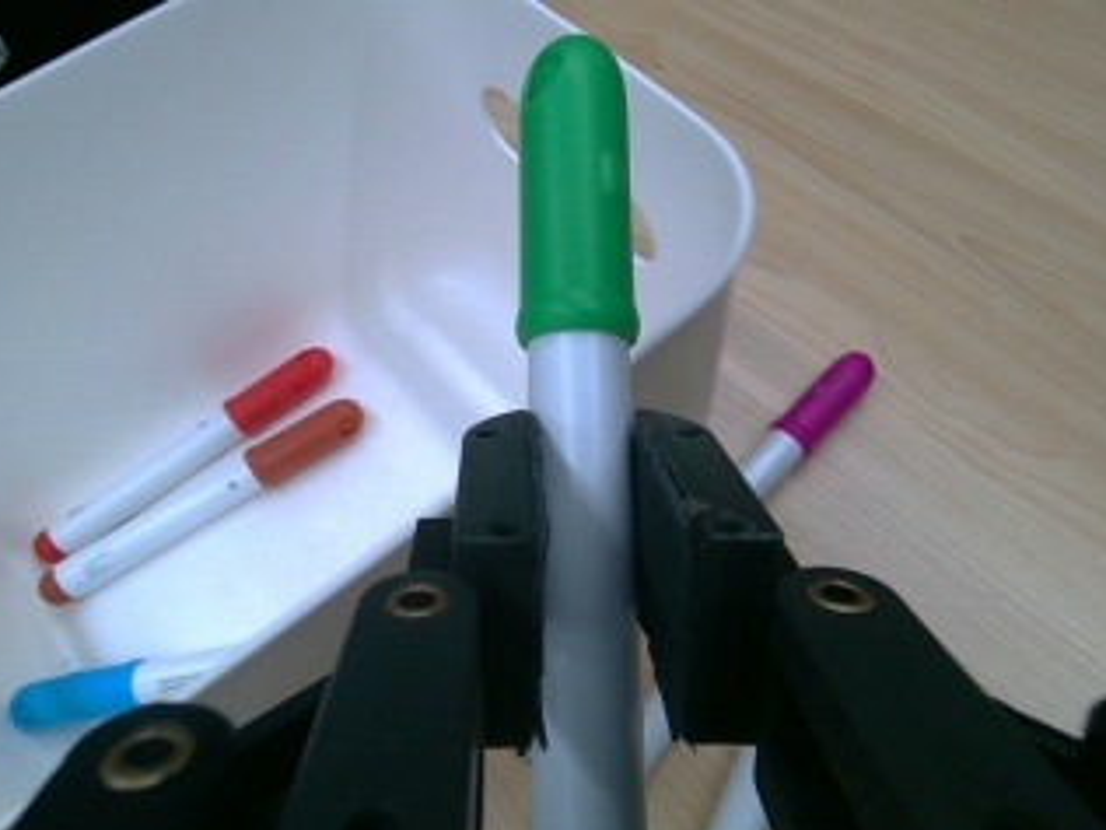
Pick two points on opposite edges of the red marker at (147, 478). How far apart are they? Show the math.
Actual span ≈ 13.3 cm
Edge pixels: (35, 553), (330, 357)
Apparent span = √((330 − 35)² + (553 − 357)²) = 354 px
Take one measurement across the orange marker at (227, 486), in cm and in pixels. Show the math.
Actual span ≈ 13.3 cm
Edge pixels: (44, 593), (359, 410)
Apparent span = √((359 − 44)² + (593 − 410)²) = 364 px
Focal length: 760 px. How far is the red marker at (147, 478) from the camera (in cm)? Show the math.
Distance = focal length × actual span ÷ apparent span = 760 × 13.3 ÷ 354 = 28.6 cm
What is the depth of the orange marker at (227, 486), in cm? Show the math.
Distance = focal length × actual span ÷ apparent span = 760 × 13.3 ÷ 364 = 27.8 cm
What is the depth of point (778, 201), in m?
0.34
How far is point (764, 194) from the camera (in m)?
0.34
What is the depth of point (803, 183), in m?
0.34
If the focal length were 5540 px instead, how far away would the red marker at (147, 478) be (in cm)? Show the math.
Distance = focal length × actual span ÷ apparent span = 5540 × 13.3 ÷ 354 = 208.1 cm
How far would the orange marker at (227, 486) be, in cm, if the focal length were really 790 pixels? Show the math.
Distance = focal length × actual span ÷ apparent span = 790 × 13.3 ÷ 364 = 28.9 cm
